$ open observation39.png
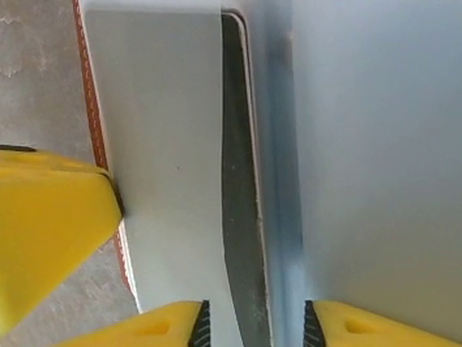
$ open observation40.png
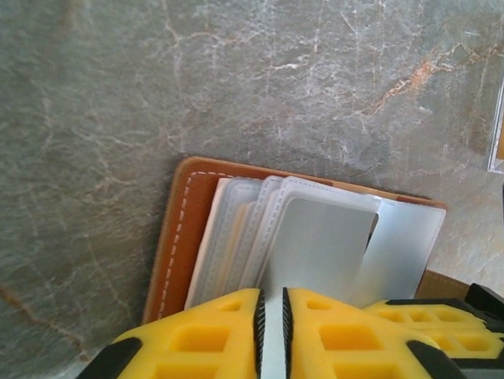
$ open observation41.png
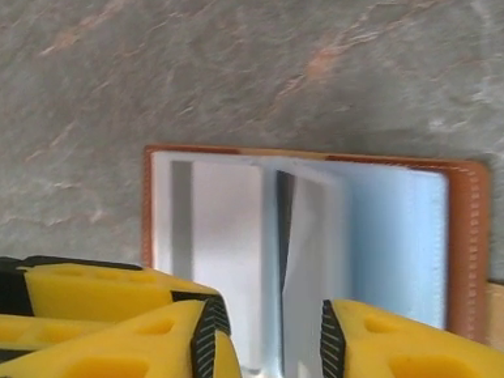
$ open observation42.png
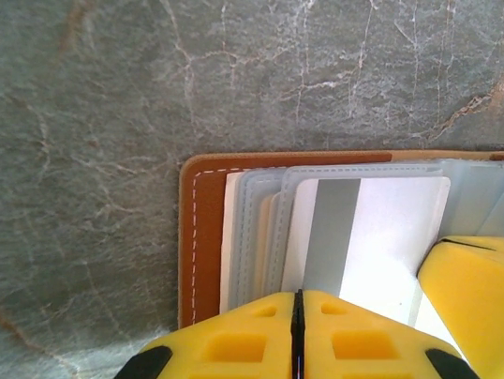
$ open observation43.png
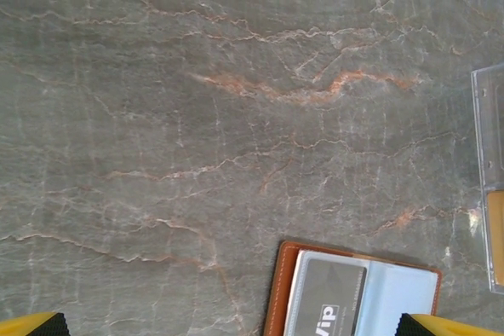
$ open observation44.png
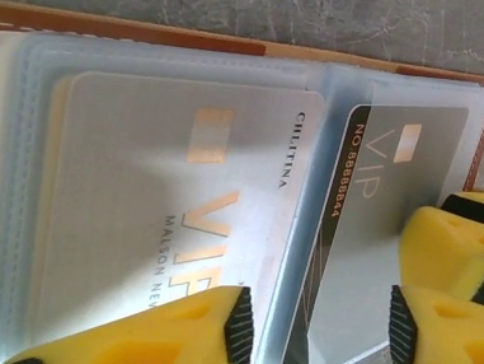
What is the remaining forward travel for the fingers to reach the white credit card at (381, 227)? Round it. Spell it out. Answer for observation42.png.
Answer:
two centimetres
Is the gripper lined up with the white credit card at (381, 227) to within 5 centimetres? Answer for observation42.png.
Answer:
yes
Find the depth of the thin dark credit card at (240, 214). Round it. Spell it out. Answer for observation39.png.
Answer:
nine centimetres
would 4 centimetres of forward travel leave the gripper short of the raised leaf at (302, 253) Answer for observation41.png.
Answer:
yes
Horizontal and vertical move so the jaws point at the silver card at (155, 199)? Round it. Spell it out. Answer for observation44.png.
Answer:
three centimetres to the left and two centimetres up
